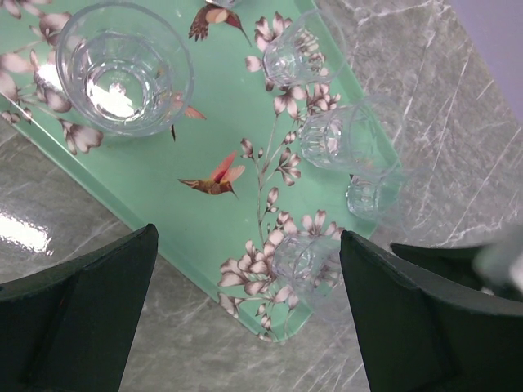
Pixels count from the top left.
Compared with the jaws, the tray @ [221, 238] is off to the left.
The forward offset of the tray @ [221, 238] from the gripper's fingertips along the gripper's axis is 11 cm.
